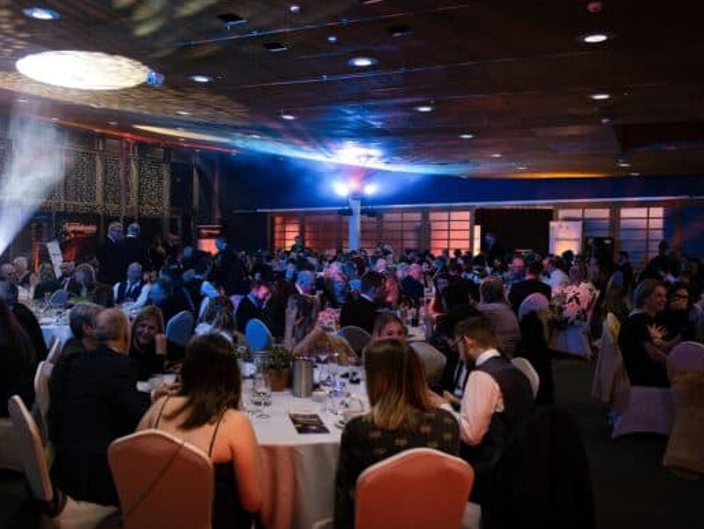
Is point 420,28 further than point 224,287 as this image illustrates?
No

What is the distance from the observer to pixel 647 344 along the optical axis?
6.35 metres

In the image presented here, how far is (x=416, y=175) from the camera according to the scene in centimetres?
2152

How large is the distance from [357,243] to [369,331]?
14915 millimetres

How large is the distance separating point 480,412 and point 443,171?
1573 centimetres

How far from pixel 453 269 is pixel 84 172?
760 cm

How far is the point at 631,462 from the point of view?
6.07m

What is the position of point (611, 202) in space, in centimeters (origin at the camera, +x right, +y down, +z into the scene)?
(636, -154, 2083)

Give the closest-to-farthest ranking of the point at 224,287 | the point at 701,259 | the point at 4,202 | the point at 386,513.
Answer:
the point at 386,513 < the point at 224,287 < the point at 4,202 < the point at 701,259

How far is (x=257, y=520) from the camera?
3.57 m

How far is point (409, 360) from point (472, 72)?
499 centimetres

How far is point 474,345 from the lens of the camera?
3857 mm

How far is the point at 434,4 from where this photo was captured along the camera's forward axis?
17.2ft

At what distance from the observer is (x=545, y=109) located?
953 cm

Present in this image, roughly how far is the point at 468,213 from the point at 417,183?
1.58 metres

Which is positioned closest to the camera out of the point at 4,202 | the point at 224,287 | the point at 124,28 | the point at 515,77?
the point at 124,28

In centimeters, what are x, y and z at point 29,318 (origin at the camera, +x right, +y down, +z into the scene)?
(-233, 39, 541)

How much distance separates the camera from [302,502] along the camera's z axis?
3553mm

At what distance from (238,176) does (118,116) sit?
1063 centimetres

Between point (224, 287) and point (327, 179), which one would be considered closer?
point (224, 287)

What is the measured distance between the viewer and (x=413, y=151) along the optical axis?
14.3 meters

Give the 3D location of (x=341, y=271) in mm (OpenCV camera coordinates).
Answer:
(-165, 93, 10781)

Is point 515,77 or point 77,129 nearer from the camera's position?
point 515,77
